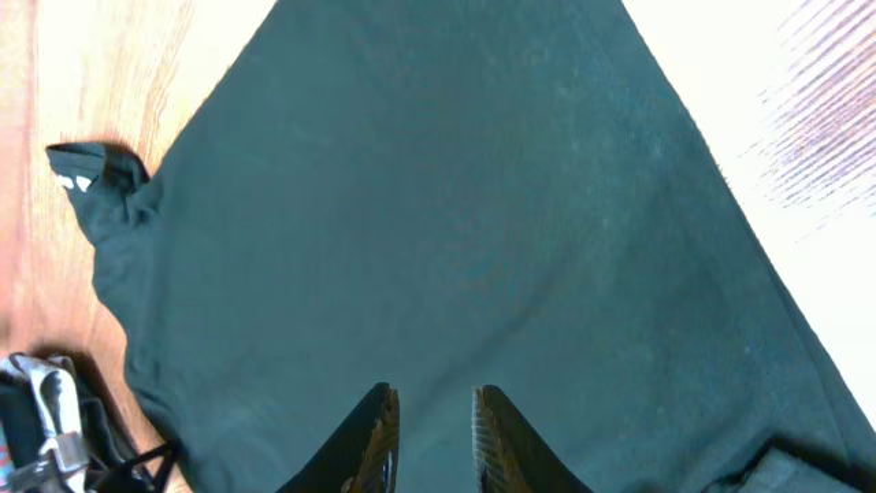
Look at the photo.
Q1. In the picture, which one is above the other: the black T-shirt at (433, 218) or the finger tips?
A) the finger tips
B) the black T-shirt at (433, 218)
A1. B

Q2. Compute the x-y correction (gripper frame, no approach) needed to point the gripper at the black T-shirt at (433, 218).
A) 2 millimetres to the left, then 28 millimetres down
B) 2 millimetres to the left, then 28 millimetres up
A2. A

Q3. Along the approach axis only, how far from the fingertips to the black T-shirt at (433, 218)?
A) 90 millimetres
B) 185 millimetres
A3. B

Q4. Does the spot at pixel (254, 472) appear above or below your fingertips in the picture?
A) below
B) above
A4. A

